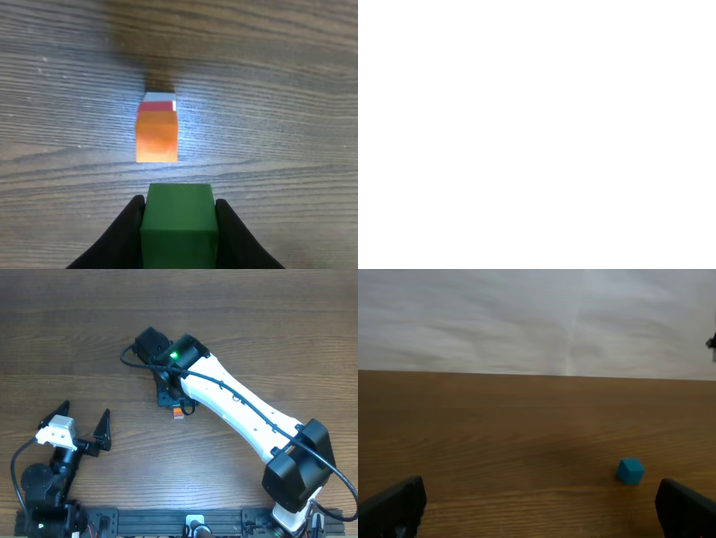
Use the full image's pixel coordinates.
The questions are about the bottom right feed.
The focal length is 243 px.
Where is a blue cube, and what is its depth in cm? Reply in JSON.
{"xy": [631, 470], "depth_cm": 34.1}
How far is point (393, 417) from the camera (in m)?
0.417
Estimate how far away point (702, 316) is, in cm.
68.6
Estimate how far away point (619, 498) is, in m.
0.328
